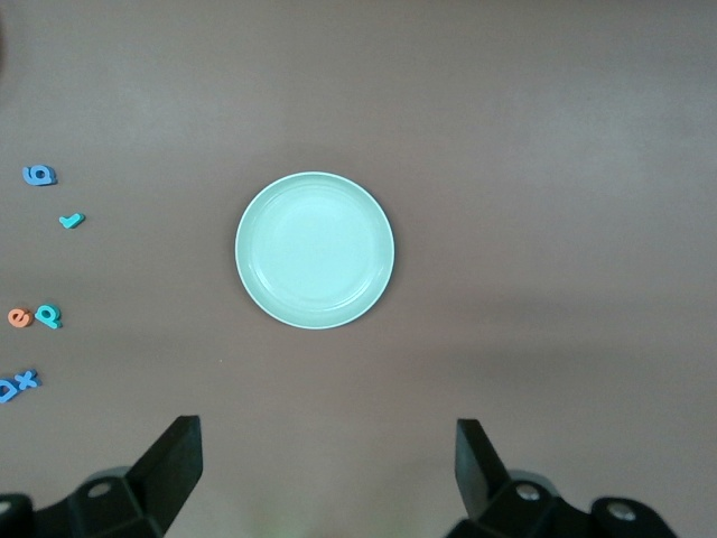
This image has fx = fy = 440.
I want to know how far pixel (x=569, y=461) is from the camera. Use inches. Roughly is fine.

About 25 inches.

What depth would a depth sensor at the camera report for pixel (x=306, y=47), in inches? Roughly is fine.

About 21 inches.

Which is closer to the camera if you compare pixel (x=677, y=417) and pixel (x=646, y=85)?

Pixel (x=646, y=85).

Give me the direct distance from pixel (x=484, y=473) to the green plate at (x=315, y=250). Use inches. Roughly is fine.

About 18 inches.

